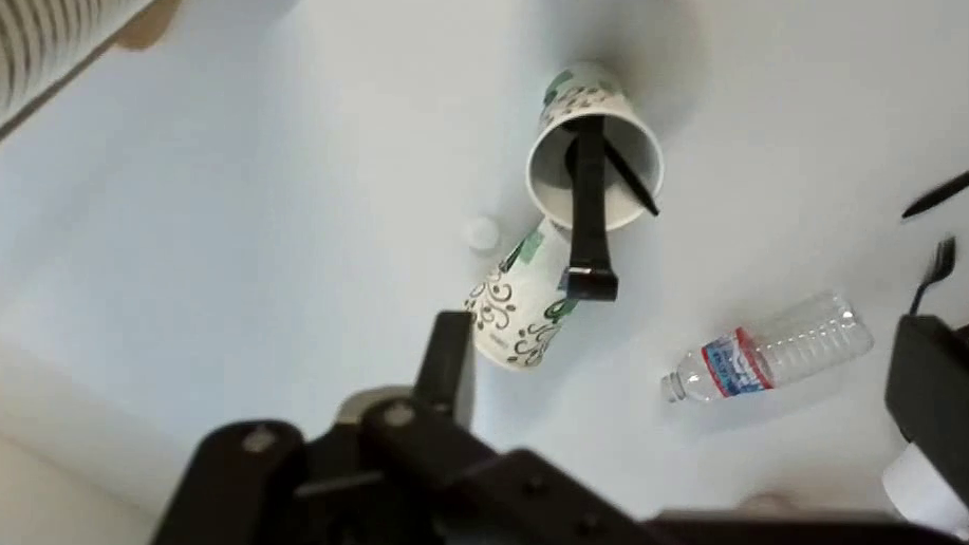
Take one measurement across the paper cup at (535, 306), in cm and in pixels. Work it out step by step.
Real span ~ 7.0 cm
Opposite edges: (497, 268), (558, 329)
Span in the image = sqrt((558 - 497)**2 + (329 - 268)**2) = 86 px
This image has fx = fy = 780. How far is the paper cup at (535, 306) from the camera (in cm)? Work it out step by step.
Depth = focal length * real span / span in the image = 780 * 7.0 / 86 = 63.5 cm
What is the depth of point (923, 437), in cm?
14.8
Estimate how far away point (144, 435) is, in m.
0.806
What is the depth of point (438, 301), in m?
0.700
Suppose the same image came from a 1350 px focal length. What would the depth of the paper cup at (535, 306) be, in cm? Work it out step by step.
Depth = focal length * real span / span in the image = 1350 * 7.0 / 86 = 109.9 cm
